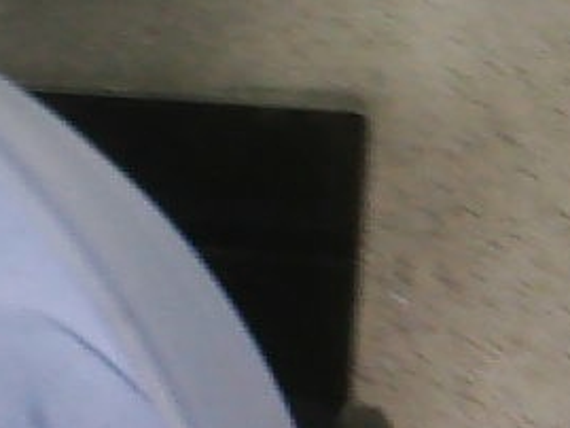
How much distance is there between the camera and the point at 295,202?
34.4 centimetres

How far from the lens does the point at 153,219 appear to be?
0.124 metres

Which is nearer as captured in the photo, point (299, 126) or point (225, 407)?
point (225, 407)

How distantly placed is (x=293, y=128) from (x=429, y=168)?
0.157ft

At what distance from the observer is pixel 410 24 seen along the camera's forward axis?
0.362 metres

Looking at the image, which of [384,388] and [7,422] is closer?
[7,422]

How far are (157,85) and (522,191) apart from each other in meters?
0.131

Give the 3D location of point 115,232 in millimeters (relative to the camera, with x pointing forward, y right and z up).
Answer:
(107, -17, -2)

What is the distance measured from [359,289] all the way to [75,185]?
0.784ft

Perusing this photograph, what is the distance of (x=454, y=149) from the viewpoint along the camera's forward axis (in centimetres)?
34.8

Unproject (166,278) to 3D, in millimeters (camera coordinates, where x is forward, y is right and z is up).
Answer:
(112, -13, -7)

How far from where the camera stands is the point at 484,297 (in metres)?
0.332

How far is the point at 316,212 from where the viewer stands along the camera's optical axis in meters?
0.342

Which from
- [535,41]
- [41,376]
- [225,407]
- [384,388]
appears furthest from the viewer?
[535,41]

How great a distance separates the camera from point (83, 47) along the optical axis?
375 mm

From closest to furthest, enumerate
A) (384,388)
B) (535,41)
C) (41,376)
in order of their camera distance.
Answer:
(41,376) → (384,388) → (535,41)

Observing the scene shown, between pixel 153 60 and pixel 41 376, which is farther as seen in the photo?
pixel 153 60

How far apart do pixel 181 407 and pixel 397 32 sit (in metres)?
0.282

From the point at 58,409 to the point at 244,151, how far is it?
0.203 m

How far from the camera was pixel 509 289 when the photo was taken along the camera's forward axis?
33.1cm

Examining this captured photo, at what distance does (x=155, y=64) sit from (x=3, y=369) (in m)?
0.226

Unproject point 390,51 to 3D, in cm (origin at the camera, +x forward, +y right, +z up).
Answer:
(36.0, 3.7, 5.6)

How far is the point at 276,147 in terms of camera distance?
35.0 cm
